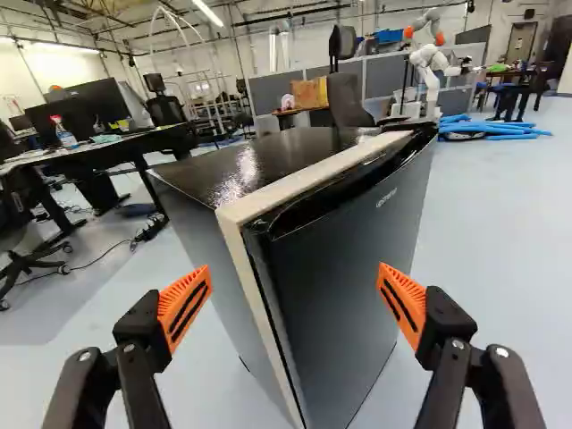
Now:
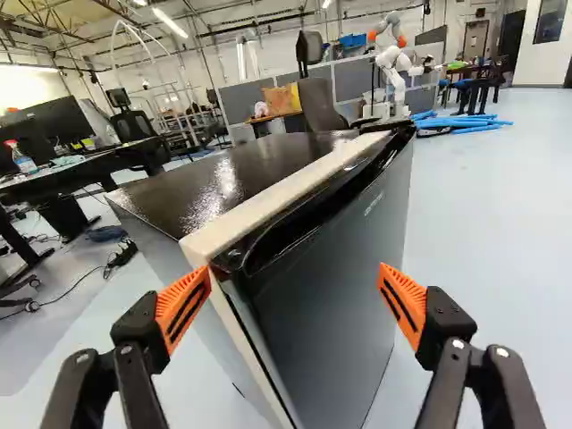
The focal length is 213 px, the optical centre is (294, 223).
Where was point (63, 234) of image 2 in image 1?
[95, 207]
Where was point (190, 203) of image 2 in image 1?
[222, 182]
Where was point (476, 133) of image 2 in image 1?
[511, 141]
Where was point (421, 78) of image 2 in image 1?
[457, 79]
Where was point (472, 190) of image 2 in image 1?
[498, 200]
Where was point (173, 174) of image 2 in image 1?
[203, 158]
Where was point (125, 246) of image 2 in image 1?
[151, 223]
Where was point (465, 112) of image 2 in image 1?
[501, 118]
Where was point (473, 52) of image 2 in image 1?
[517, 55]
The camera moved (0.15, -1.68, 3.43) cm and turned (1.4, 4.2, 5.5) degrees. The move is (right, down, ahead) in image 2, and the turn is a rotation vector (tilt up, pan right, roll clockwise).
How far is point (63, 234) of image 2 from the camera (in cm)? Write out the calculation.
In image 1: (95, 207)
Lens distortion: too large to triangulate
Depth ≈ 244.1 cm
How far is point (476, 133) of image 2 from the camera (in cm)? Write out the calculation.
In image 1: (511, 141)
Lens distortion: too large to triangulate
Depth ≈ 285.5 cm
